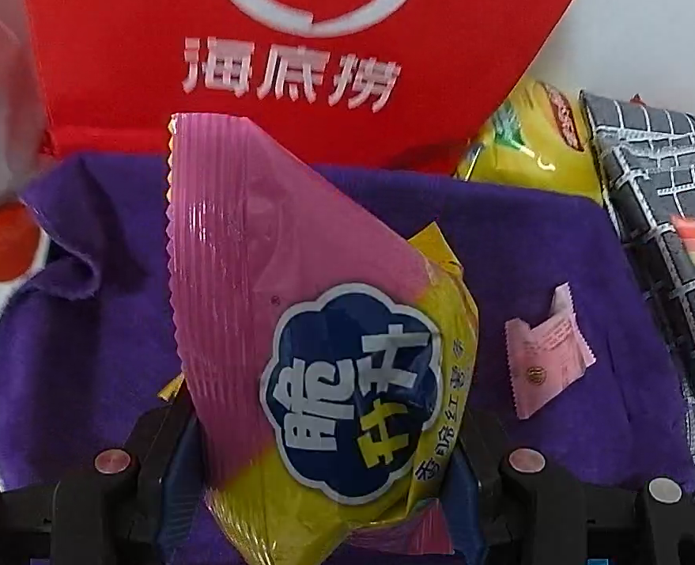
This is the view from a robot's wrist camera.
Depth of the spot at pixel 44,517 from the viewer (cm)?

6.4 centimetres.

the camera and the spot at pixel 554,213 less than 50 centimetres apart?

Yep.

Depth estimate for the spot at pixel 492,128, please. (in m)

0.287 metres.

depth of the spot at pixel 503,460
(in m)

0.080 metres.

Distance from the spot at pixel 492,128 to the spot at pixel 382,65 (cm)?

11.8 centimetres.

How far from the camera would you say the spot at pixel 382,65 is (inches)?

7.8 inches.

